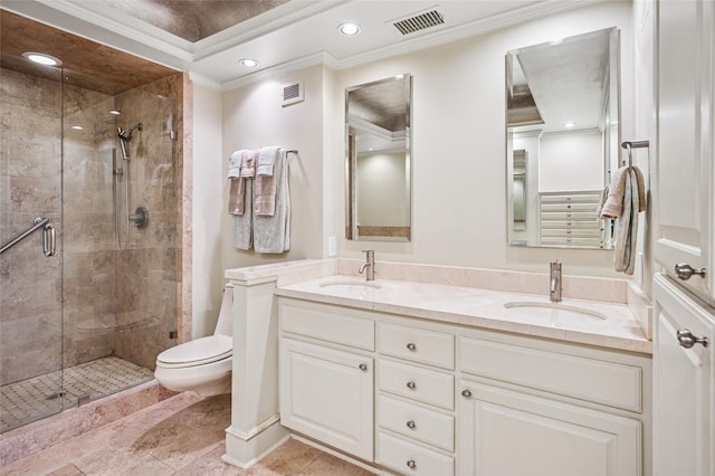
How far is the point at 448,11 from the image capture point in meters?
1.84

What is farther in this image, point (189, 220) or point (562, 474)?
point (189, 220)

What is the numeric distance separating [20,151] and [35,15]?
1.02 meters

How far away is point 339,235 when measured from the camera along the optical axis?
8.04 ft

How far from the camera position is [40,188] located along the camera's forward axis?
254cm

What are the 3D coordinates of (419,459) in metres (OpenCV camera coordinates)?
(0.26, 0.92, 1.51)

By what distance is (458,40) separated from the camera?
79.0 inches

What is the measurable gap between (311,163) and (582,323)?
5.77 feet

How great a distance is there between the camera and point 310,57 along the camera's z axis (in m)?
2.34

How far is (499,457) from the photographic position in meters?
1.33

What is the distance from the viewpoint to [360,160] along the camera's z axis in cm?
236

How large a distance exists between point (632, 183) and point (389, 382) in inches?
47.5

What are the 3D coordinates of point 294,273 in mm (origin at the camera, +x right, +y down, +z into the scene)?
(-360, 201, 2068)

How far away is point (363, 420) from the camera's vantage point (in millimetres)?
1653

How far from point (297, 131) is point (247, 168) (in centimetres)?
44

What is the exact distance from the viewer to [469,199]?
198 centimetres

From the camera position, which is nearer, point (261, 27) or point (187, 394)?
point (261, 27)

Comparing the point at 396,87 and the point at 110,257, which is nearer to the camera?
the point at 396,87

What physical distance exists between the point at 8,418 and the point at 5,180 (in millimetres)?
1494

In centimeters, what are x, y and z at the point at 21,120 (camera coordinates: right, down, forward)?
(-231, -81, 250)

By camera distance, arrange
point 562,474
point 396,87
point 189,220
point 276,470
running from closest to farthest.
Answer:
point 562,474 < point 276,470 < point 396,87 < point 189,220

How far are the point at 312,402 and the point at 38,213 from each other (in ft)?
7.71

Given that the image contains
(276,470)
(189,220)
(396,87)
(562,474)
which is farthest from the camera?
(189,220)
